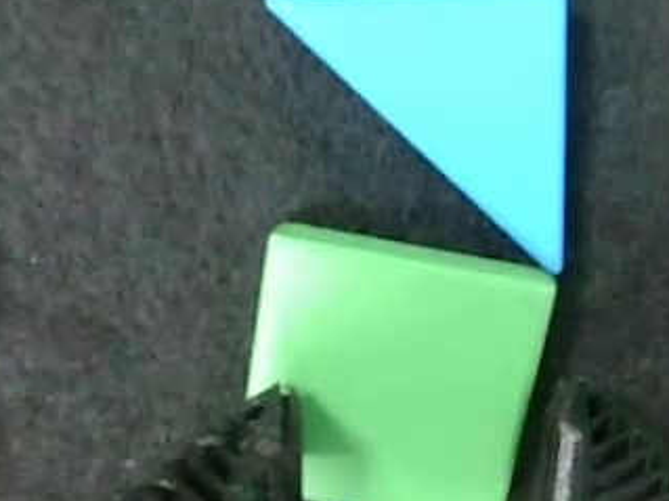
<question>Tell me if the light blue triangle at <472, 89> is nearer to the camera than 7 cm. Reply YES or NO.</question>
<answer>NO</answer>
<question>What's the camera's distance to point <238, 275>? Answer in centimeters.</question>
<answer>12.6</answer>
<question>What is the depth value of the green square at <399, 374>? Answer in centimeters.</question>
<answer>11.8</answer>
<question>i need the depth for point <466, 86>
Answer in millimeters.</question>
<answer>111</answer>
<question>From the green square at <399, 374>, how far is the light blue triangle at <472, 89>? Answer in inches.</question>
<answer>1.4</answer>
